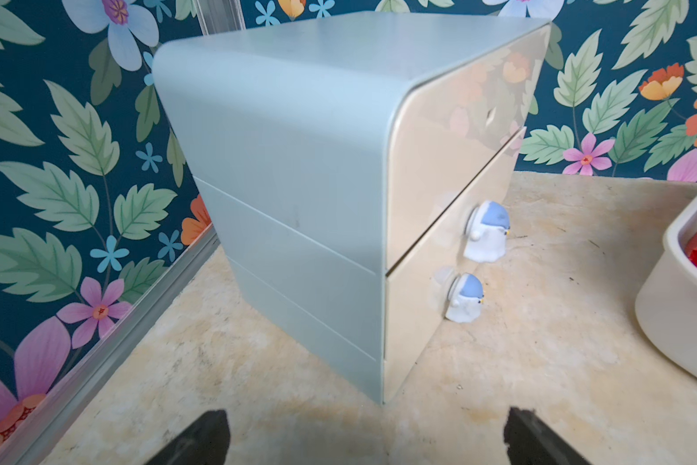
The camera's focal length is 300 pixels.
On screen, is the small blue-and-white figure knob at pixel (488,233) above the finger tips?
yes

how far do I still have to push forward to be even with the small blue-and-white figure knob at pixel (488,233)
8.8 cm

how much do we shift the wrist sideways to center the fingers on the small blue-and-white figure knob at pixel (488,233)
right 6.3 cm

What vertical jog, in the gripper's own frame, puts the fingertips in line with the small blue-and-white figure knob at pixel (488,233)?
up 2.5 cm

